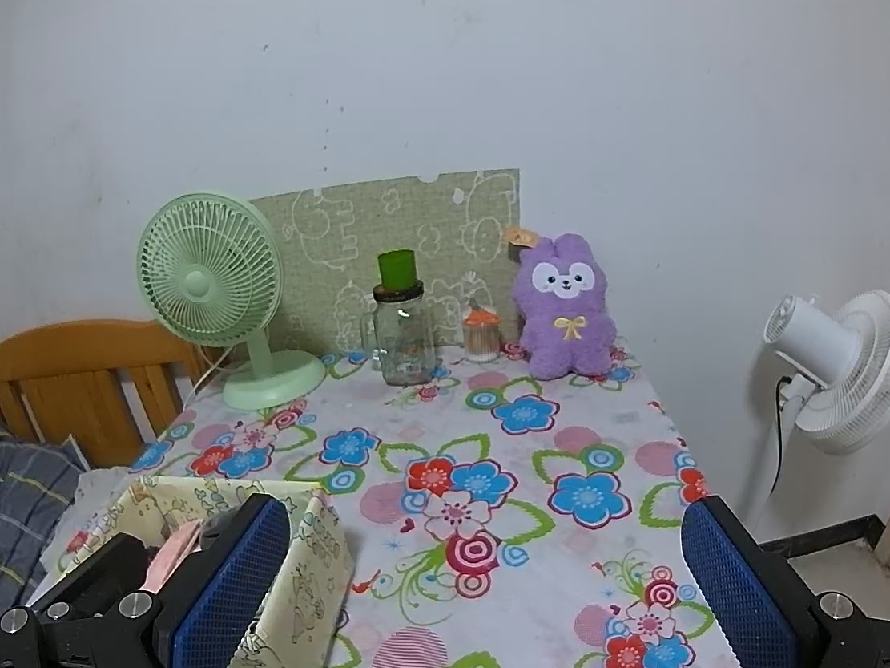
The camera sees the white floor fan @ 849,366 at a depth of 62.5 cm.
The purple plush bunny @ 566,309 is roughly 12.5 cm across.
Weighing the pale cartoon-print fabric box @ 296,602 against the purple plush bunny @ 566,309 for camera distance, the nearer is the pale cartoon-print fabric box.
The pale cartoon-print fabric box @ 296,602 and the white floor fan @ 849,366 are 79.5 cm apart.
